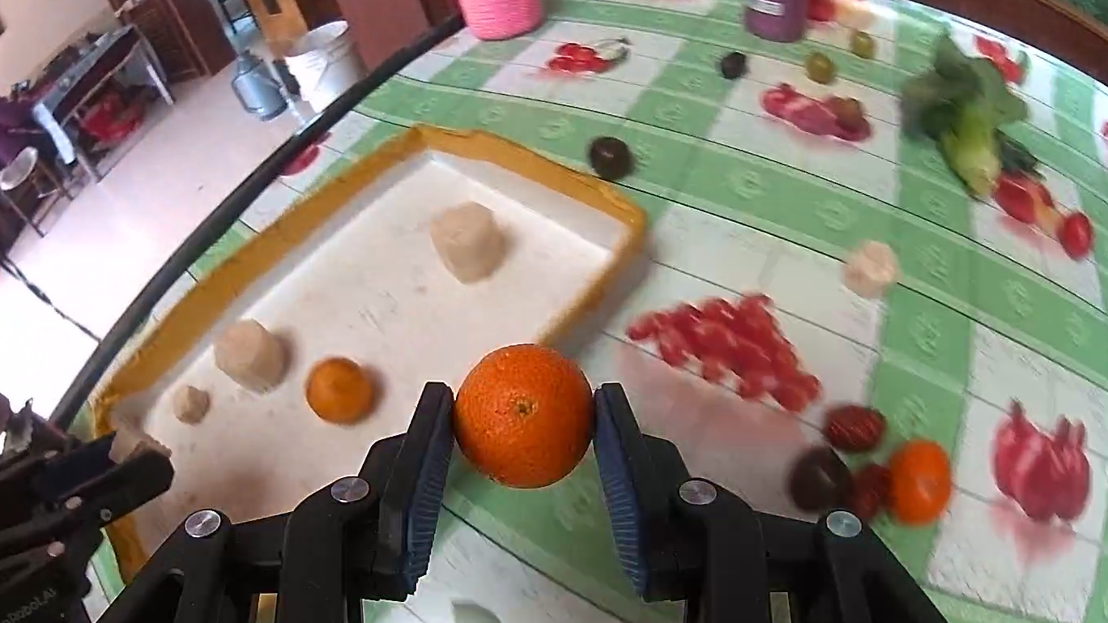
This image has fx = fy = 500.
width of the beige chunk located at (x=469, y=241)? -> 3 cm.
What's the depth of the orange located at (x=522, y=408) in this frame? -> 11 cm.
